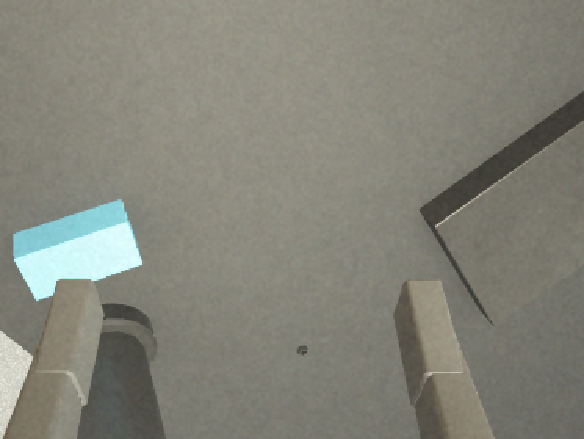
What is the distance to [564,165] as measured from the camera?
554 millimetres

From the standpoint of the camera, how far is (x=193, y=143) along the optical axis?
1.375 feet

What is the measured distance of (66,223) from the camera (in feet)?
1.347

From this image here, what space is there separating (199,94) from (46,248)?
0.480ft

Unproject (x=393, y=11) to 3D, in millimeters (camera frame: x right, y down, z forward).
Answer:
(70, -146, 416)

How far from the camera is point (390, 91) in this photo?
460mm

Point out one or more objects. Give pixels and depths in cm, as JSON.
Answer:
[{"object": "box", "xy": [536, 207], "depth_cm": 57.8}, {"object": "block", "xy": [75, 248], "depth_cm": 40.3}]

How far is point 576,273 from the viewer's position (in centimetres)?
73.8

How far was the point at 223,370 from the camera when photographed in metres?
0.596

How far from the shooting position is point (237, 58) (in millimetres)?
391

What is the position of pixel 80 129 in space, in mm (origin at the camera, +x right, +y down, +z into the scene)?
(-139, -59, 378)

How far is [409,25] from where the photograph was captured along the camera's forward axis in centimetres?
42.9
